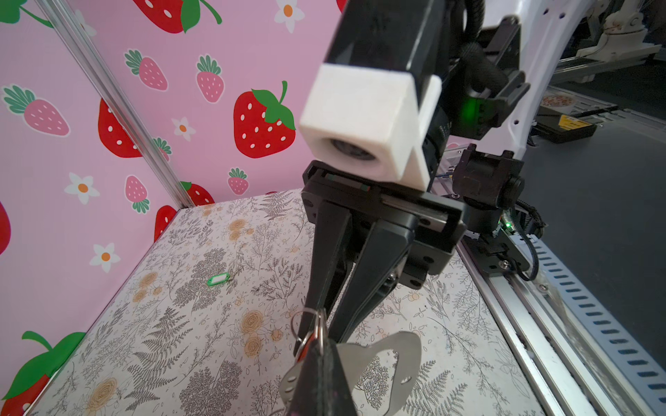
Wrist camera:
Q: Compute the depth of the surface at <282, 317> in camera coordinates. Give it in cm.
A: 39.3
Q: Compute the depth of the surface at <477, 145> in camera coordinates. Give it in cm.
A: 34.6
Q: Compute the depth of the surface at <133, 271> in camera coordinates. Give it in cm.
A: 57.2
